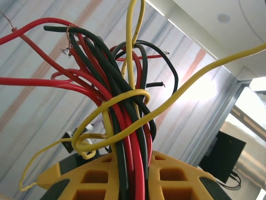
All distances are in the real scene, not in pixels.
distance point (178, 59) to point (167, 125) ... 32 cm
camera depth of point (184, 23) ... 85 cm
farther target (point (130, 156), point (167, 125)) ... point (167, 125)
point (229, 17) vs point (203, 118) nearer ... point (229, 17)
